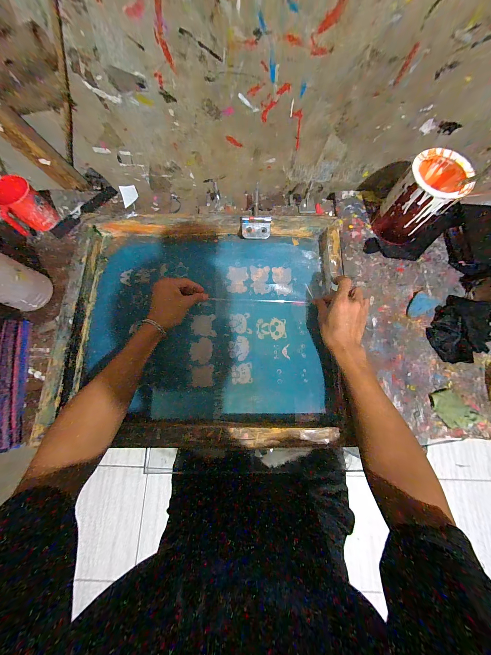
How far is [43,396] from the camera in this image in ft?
1.225

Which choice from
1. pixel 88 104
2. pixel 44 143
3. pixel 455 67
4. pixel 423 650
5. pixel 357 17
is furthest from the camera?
pixel 44 143

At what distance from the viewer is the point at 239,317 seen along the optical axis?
458 millimetres

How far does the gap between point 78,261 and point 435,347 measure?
0.735 meters

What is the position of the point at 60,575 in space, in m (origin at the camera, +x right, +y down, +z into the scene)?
(-0.180, 0.242, 0.218)

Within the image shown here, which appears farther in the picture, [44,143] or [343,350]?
[44,143]

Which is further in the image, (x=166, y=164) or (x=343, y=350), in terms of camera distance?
(x=166, y=164)

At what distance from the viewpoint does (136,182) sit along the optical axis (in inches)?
21.70

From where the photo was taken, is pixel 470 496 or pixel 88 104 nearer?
pixel 88 104

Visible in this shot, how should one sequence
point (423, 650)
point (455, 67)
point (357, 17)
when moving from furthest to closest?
point (455, 67) → point (357, 17) → point (423, 650)

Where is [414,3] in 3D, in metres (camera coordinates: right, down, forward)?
(0.216, -0.413, 0.285)

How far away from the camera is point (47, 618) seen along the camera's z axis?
0.658 ft

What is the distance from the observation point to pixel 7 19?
303 mm

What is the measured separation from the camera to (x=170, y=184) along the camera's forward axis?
550mm

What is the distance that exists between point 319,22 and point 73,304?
0.574 m

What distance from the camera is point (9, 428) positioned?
380 mm

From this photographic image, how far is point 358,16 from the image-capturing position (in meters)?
0.296

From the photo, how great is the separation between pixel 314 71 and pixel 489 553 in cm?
155.9

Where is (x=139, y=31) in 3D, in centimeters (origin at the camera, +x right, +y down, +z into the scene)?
(-14.9, -41.6, 31.4)

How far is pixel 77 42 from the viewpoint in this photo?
32.6 cm

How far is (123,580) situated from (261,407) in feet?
0.892

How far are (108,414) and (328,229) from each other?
523 mm

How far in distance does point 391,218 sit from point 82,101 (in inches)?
24.37
